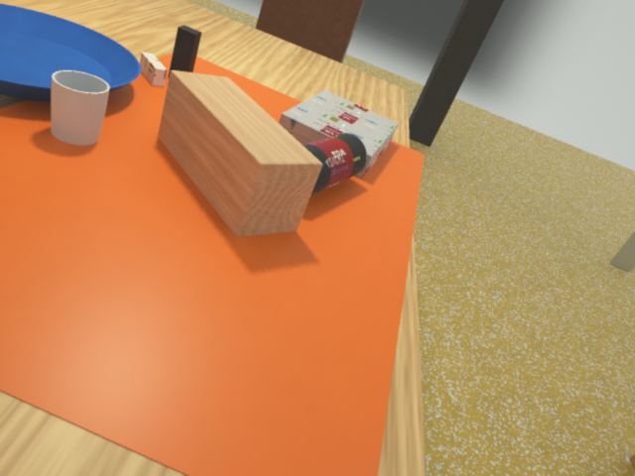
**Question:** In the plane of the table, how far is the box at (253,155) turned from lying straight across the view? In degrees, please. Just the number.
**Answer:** 54

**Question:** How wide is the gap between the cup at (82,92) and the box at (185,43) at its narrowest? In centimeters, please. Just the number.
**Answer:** 21.5

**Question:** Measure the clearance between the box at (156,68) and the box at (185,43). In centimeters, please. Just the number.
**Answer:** 1.8

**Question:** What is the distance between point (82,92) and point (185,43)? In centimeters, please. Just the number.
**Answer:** 26.0

